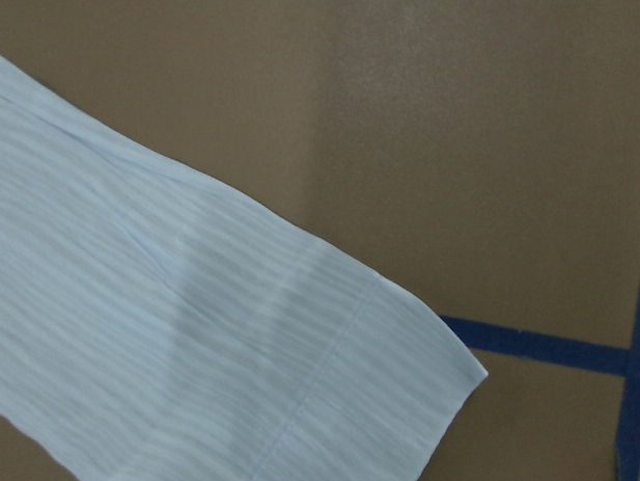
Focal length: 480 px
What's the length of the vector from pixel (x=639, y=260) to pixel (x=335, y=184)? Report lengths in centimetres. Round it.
11 centimetres
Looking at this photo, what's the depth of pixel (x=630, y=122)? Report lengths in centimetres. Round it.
18 centimetres
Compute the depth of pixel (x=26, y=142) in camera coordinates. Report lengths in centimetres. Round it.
19 centimetres
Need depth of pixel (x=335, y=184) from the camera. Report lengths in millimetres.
182 millimetres
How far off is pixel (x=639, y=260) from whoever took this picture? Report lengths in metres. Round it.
0.17 metres
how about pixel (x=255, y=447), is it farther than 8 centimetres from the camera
yes
